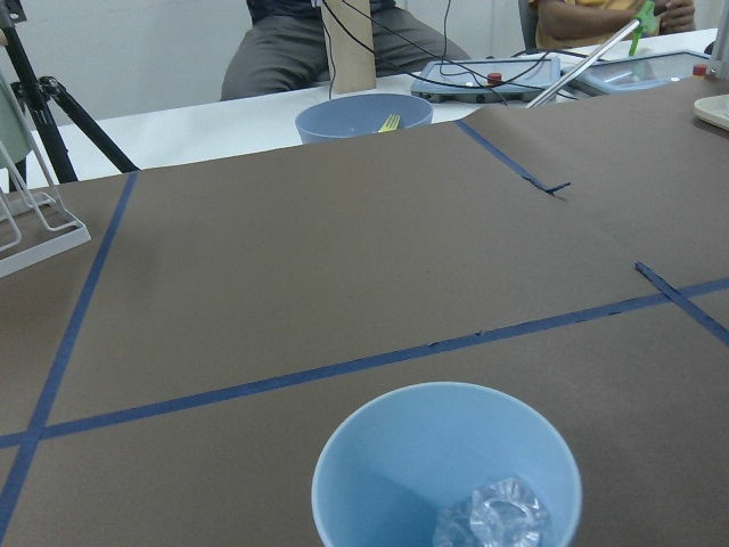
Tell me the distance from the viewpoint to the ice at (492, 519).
192 mm, roughly.
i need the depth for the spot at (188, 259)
Depth: 445 mm.
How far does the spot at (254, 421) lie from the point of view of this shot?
The spot at (254, 421) sits about 290 mm away.
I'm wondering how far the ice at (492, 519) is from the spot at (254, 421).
Looks like 145 mm.
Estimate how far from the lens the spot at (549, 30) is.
About 1690 mm.
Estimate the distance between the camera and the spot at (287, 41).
Its depth is about 1364 mm.
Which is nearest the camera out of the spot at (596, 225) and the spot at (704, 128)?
Going with the spot at (596, 225).
